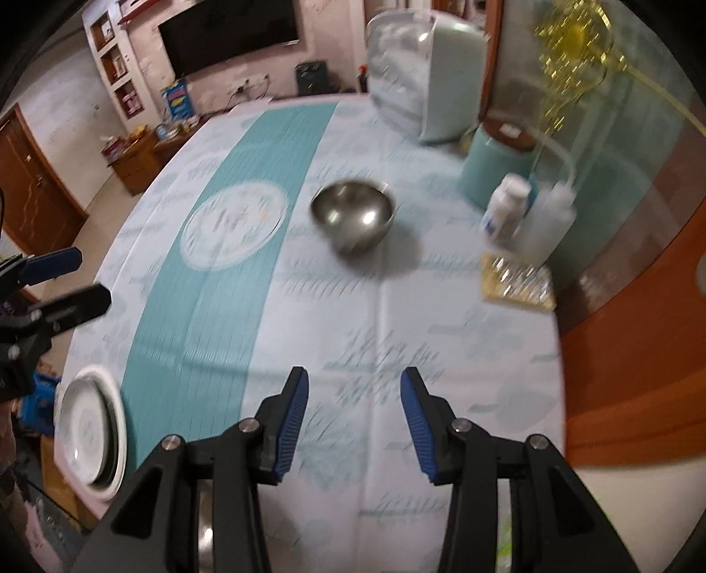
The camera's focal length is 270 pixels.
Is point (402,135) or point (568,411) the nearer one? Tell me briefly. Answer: Closer: point (568,411)
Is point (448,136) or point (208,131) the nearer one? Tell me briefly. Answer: Closer: point (448,136)
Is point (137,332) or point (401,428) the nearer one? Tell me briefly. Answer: Closer: point (401,428)
